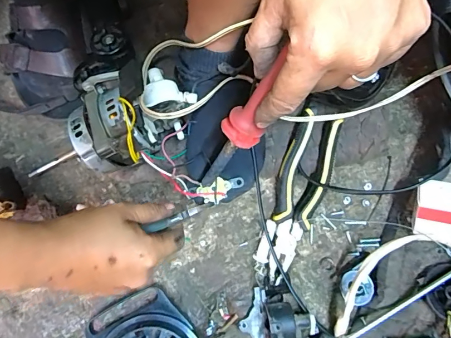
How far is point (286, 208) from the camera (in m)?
0.41
